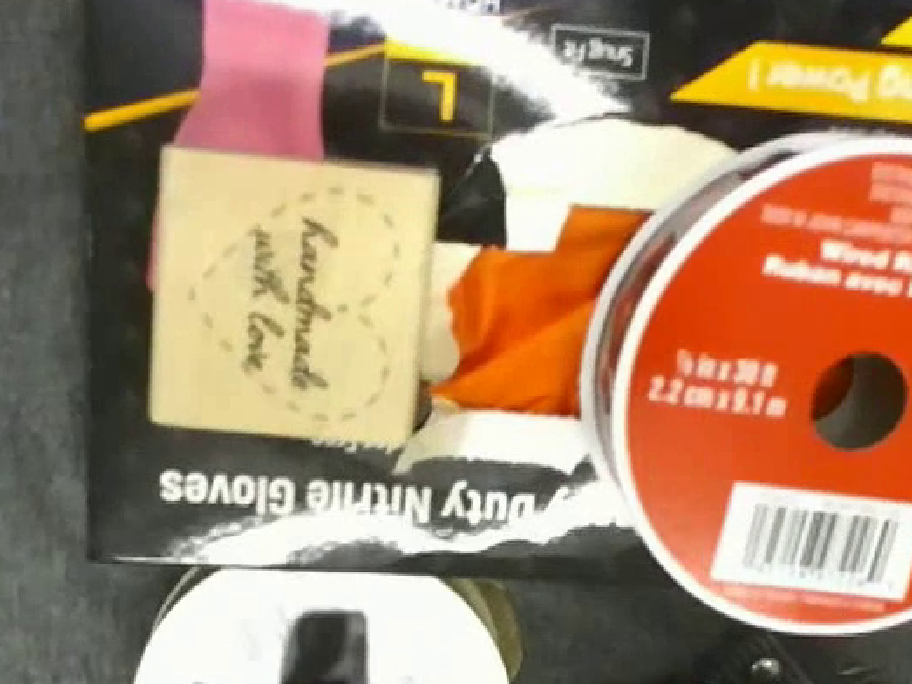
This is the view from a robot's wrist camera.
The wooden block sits 23.7 cm from the camera.
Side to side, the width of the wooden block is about 5.0 cm.
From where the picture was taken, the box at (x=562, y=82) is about 25.6 cm away.
